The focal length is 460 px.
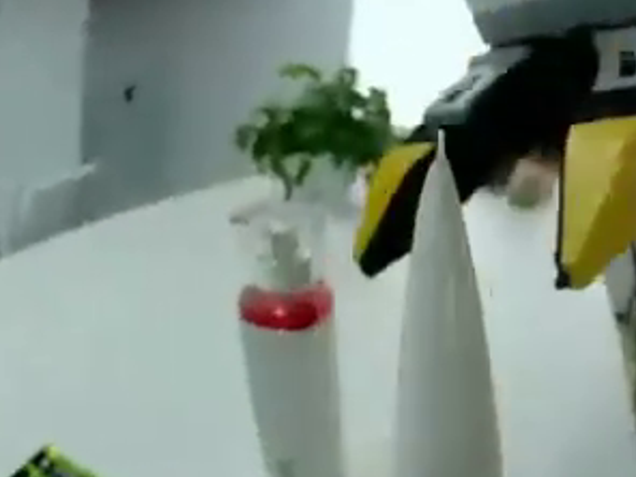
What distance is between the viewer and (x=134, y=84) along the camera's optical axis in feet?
10.527

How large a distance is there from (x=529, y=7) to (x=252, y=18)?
2.933 m

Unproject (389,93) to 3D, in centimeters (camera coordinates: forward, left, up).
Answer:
(246.2, -35.7, 81.3)

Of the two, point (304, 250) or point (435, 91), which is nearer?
point (304, 250)

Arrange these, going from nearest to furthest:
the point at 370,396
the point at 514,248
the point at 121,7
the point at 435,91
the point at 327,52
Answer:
the point at 370,396 < the point at 514,248 < the point at 435,91 < the point at 327,52 < the point at 121,7

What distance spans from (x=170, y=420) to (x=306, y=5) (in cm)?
272.0

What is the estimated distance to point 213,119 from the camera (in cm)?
297.2

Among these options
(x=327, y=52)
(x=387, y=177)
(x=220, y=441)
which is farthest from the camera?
(x=327, y=52)

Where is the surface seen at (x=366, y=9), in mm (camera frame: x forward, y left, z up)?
(2421, -187, 1325)

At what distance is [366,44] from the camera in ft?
8.073

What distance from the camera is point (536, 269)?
24.92 inches

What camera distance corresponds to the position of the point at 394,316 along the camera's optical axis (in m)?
0.487

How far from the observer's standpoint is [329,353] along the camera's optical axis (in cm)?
21.0

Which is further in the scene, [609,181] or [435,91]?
[435,91]

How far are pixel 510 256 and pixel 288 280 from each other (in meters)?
0.591

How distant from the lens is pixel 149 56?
3.108 metres

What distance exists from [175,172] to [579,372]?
3177 millimetres

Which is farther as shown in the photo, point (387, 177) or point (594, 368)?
point (594, 368)

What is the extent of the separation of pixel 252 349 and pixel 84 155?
3994 mm

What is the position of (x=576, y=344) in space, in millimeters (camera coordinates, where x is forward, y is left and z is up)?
(398, -257, -102)

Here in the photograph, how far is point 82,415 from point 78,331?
18.8 cm

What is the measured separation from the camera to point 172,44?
3.001 m

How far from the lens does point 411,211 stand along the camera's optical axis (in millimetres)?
138
